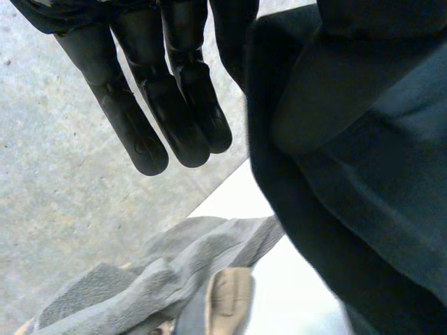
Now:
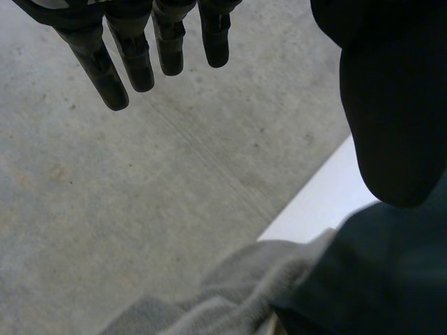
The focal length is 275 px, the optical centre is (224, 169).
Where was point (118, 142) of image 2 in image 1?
[62, 108]
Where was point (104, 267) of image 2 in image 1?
[42, 233]
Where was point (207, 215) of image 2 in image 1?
[150, 187]
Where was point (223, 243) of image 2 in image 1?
[163, 213]
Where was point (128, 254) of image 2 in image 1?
[69, 220]
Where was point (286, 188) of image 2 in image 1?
[223, 167]
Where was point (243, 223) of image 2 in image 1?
[182, 196]
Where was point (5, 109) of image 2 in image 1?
out of view
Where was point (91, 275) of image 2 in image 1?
[27, 240]
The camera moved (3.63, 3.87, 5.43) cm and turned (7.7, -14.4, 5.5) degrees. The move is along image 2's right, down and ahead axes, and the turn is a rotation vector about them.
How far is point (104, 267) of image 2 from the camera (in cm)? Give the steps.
Match in image 1: (42, 233)
Lens distortion: small
Corrected for the turn = (42, 233) rotated by (-7.7, 14.4, -5.5) degrees = (131, 276)
Disparity in x = 131 − 104 = 27 px
Pixels from centre = 131 − 224 = -93 px
Depth = (focal length × move right − pixels from centre × move ahead) ÷ disparity = (275 × 3.63 − (-93) × 5.43) ÷ 27 = (998.25 − (-504.99)) ÷ 27 = 1503.24 ÷ 27 = 55.7 cm
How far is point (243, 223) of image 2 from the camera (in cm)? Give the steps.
Match in image 1: (182, 196)
Lens distortion: small
Corrected for the turn = (182, 196) rotated by (-7.7, 14.4, -5.5) degrees = (256, 235)
Disparity in x = 256 − 243 = 13 px
Pixels from centre = 256 − 224 = 32 px
Depth = (focal length × move right − pixels from centre × move ahead) ÷ disparity = (275 × 3.63 − 32 × 5.43) ÷ 13 = (998.25 − 173.76) ÷ 13 = 824.49 ÷ 13 = 63.4 cm
